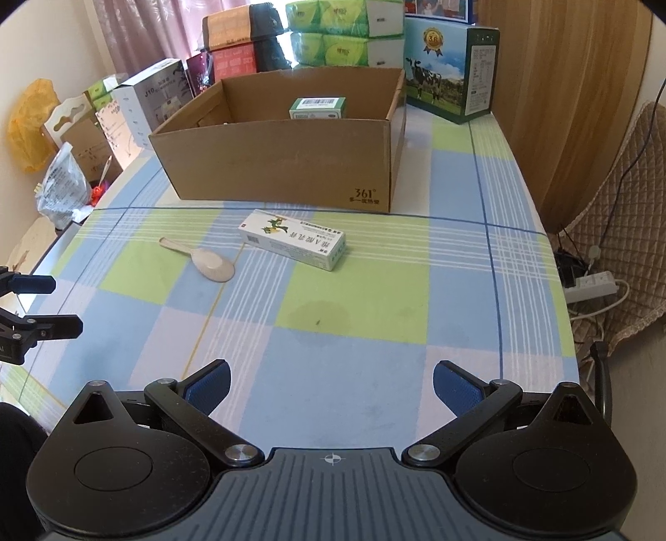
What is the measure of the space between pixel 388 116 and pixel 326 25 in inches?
14.19

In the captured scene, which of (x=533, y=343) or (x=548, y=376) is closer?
(x=548, y=376)

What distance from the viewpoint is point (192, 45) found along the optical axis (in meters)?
1.146

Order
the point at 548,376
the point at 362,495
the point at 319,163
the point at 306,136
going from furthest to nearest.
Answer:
the point at 319,163 → the point at 306,136 → the point at 548,376 → the point at 362,495

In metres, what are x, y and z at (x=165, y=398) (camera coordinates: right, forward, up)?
(-0.047, 0.074, -0.031)

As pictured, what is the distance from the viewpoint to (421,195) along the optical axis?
396mm

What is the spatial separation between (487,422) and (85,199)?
1427 mm

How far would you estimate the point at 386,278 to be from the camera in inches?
12.80

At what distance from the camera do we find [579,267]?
0.621 metres

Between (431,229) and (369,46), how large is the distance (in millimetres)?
347

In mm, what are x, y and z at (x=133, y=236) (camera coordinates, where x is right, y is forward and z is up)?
(-320, 421, 83)

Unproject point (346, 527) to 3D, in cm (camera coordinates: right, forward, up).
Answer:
(0.2, 3.9, -3.8)

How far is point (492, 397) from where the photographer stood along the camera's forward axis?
0.076m

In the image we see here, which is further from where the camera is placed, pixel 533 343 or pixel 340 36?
pixel 340 36

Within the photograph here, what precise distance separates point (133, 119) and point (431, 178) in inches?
25.61

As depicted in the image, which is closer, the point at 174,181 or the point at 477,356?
the point at 477,356

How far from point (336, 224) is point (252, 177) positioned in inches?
5.03

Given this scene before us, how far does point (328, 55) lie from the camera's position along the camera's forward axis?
491 mm

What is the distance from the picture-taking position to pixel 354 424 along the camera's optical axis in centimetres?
24.0

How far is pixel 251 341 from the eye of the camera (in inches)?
11.66

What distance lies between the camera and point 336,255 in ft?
1.098

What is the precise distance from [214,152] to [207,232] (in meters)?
0.111

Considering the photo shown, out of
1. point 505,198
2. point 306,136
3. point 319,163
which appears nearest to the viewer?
point 306,136
